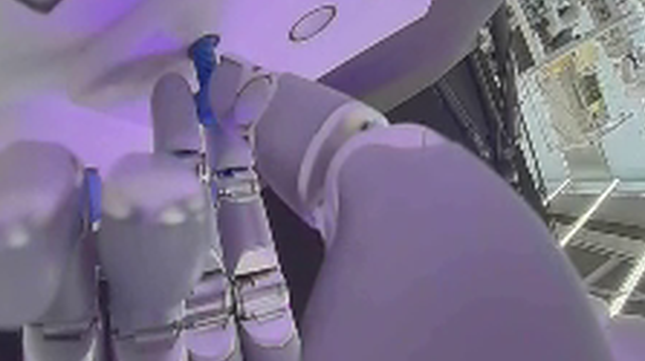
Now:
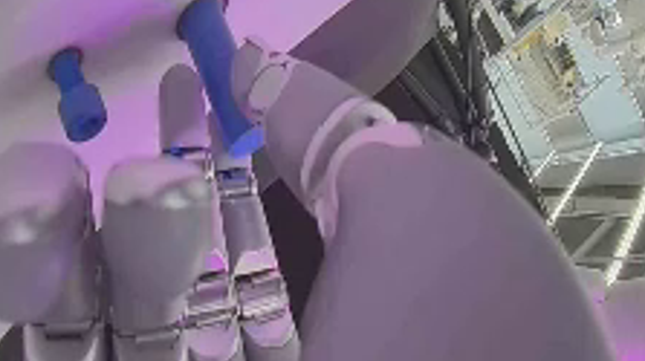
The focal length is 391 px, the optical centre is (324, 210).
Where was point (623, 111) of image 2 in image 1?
[643, 152]
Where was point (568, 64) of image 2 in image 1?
[595, 96]
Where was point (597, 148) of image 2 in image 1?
[613, 184]
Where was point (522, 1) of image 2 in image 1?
[557, 23]
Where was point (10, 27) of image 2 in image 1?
[161, 9]
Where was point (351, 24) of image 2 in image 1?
[409, 40]
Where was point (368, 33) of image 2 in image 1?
[422, 45]
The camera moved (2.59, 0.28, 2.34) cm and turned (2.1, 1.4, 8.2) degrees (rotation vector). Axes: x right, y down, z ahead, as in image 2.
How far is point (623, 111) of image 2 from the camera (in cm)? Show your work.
In image 1: (643, 152)
Lens distortion: too large to triangulate
Depth ≈ 340.4 cm
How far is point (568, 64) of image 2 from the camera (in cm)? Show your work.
In image 1: (595, 96)
Lens distortion: too large to triangulate
Depth ≈ 276.7 cm
